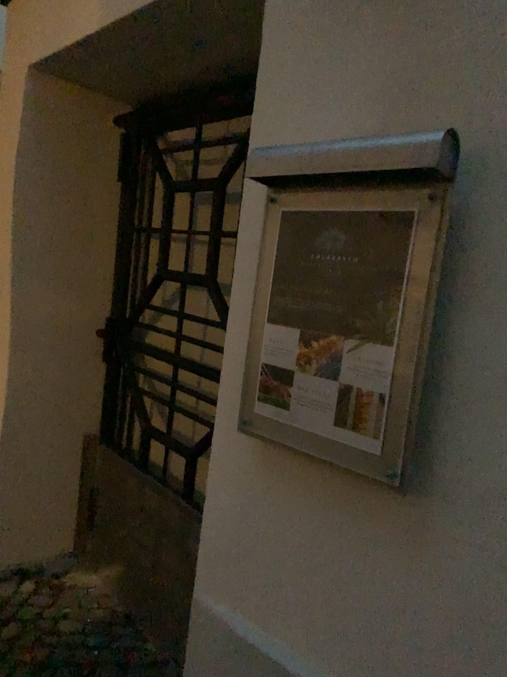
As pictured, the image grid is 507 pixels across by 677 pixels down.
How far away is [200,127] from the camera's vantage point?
7.10 feet

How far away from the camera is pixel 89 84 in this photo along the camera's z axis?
7.57ft

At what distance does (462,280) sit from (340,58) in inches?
19.8

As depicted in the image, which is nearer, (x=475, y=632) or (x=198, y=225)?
(x=475, y=632)

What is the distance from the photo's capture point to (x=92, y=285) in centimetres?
251

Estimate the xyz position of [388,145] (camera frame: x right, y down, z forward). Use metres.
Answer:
(0.22, -0.30, 0.90)

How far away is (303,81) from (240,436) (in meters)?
0.76

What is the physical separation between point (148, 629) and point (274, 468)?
4.22ft

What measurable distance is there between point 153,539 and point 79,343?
0.93 m

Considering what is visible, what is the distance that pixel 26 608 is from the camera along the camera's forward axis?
7.18 ft

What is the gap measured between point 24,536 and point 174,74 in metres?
2.04

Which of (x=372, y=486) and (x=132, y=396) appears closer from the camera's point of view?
(x=372, y=486)

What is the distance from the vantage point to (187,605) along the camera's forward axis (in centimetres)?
192

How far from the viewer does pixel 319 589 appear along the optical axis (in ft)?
3.62

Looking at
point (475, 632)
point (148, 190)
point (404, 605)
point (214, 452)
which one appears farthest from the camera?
point (148, 190)

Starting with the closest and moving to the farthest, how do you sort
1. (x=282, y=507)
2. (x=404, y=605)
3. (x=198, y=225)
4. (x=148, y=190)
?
(x=404, y=605)
(x=282, y=507)
(x=198, y=225)
(x=148, y=190)

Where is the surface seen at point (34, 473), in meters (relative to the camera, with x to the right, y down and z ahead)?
(-0.96, 0.63, 2.48)

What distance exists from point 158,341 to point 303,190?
4.59 ft

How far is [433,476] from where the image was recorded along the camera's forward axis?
949 mm

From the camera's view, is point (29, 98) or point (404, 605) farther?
point (29, 98)

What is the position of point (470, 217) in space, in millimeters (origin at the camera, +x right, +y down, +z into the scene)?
(353, -185, 910)

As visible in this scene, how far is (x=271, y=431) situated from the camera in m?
1.13

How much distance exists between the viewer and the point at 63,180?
237 cm
